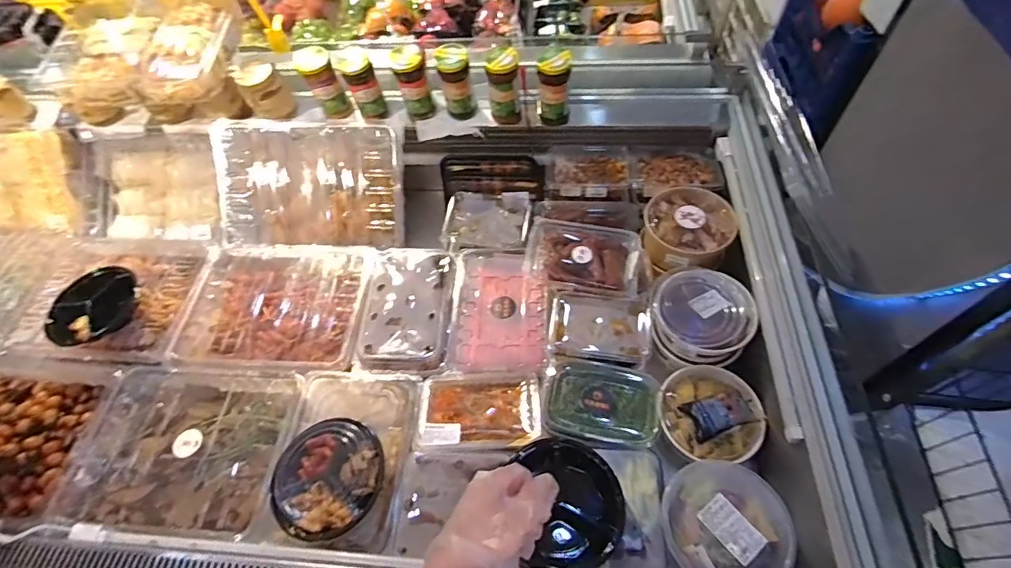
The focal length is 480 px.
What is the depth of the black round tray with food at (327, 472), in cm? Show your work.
Edges: (327, 419), (327, 541)
Actual span ≈ 18.8 cm
Apparent span = 541 - 419 = 122 px
Distance = focal length · actual span / apparent span = 480 · 18.8 / 122 = 74.0 cm
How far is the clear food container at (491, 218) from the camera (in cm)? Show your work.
Edges: (443, 221), (530, 221)
Actual span ≈ 18.0 cm
Apparent span = 530 - 443 = 87 px
Distance = focal length · actual span / apparent span = 480 · 18.0 / 87 = 99.3 cm
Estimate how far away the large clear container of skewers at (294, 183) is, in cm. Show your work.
Edges: (216, 178), (403, 183)
Actual span ≈ 40.1 cm
Apparent span = √((403 - 216)² + (183 - 178)²) = 187 px
Distance = focal length · actual span / apparent span = 480 · 40.1 / 187 = 102.9 cm
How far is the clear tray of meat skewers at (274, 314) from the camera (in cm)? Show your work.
Edges: (171, 357), (377, 252)
Actual span ≈ 45.9 cm
Apparent span = √((377 - 171)² + (357 - 252)²) = 231 px
Distance = focal length · actual span / apparent span = 480 · 45.9 / 231 = 95.4 cm
